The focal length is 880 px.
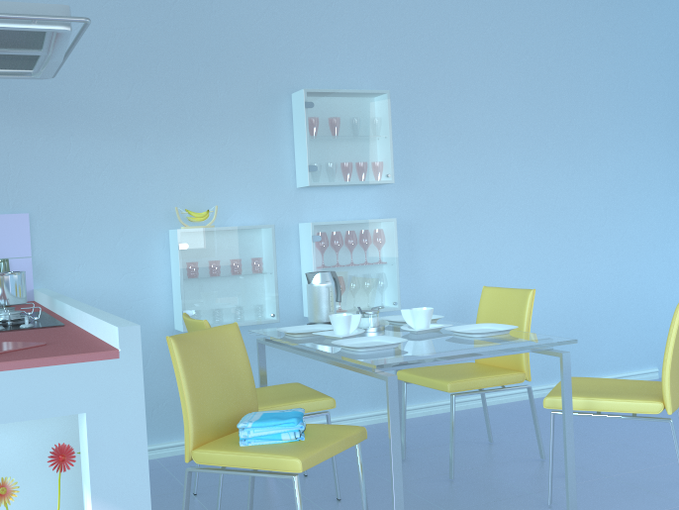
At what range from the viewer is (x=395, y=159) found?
445 centimetres

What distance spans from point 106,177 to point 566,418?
7.26 feet

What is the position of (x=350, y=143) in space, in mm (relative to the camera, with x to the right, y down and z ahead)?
(54, -531, 4165)

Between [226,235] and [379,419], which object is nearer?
[226,235]

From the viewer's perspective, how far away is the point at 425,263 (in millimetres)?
4521

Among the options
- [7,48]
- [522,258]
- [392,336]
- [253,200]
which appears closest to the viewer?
[7,48]

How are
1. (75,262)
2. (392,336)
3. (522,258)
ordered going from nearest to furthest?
1. (392,336)
2. (75,262)
3. (522,258)

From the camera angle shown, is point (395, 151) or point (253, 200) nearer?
point (253, 200)

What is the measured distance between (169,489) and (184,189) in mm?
1336

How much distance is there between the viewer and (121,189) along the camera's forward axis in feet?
12.7

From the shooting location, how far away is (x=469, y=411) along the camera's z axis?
4.56 meters

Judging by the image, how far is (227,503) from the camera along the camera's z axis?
3.23 m

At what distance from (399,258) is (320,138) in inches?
30.6

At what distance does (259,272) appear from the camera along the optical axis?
3983mm

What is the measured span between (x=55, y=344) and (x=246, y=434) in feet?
2.21

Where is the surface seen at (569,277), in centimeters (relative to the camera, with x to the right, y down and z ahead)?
(129, 13, 490)

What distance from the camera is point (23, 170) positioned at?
146 inches

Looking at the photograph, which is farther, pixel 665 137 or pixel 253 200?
pixel 665 137

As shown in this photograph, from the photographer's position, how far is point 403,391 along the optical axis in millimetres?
3690

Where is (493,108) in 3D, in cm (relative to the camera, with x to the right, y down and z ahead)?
(82, -78, 468)

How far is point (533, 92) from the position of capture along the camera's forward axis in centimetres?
479

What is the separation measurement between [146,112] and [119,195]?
394mm

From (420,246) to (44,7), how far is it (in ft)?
8.24
